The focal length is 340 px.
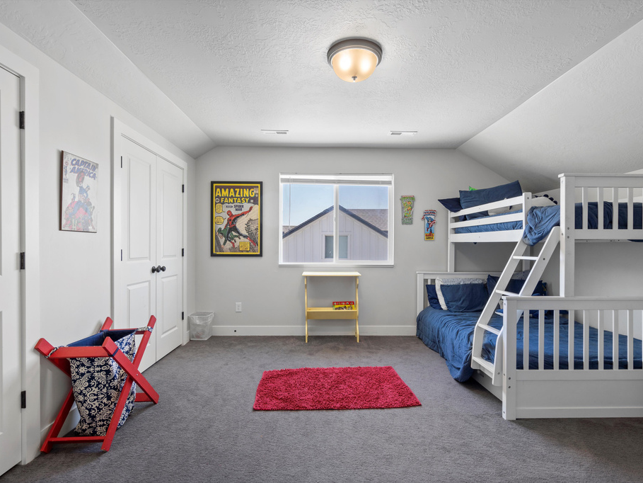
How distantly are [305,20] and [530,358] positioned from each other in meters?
2.54

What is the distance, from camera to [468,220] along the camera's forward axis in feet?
12.3

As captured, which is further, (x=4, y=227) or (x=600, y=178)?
(x=600, y=178)

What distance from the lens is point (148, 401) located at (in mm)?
2397

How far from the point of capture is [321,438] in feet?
6.48

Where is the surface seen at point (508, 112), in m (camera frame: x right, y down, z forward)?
(1.65, -1.14, 3.00)

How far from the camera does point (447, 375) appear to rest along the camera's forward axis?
2.93 m

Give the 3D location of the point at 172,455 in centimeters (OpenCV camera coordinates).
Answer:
(-78, 112, 181)

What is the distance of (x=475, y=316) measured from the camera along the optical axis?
11.6 feet

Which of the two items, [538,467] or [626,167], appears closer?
[538,467]

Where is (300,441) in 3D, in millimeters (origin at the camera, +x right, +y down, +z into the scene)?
(-115, 1133, 1944)

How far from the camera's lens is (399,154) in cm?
425

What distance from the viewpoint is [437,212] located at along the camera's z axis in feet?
13.9

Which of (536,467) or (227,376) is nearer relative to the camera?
(536,467)

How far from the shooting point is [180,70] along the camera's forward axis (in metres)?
2.35

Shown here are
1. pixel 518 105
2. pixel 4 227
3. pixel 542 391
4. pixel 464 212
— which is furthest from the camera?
pixel 464 212

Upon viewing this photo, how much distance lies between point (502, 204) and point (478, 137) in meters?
0.98

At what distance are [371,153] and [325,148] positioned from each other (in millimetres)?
576

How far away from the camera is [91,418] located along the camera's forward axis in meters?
1.96

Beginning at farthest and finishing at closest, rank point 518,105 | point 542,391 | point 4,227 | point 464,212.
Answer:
point 464,212 → point 518,105 → point 542,391 → point 4,227

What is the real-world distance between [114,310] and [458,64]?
2.94 meters

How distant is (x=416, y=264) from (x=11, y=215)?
3737mm

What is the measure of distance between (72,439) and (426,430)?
1.98 m
